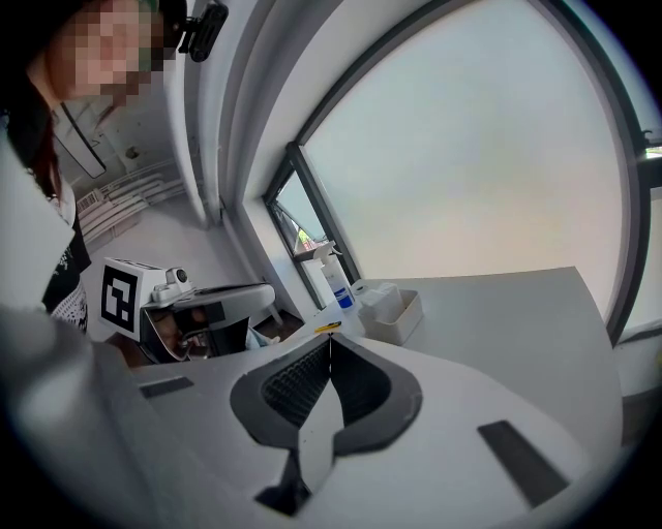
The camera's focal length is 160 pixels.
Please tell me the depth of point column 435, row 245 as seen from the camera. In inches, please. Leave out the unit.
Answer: 29.3
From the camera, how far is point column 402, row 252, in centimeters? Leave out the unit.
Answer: 92.3
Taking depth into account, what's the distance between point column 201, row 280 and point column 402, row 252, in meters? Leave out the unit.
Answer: 2.910
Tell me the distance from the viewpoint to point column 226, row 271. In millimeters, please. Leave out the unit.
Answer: 2375
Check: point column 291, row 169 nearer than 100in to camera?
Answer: Yes
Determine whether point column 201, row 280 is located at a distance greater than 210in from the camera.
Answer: No
